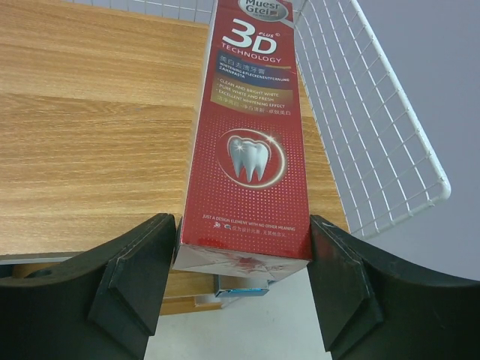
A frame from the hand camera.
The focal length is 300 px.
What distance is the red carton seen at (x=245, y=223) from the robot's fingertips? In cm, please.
About 2.3 centimeters.
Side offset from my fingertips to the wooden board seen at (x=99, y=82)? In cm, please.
Left: 8.6 centimeters.
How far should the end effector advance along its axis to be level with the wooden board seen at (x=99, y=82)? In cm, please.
About 8.6 centimeters.
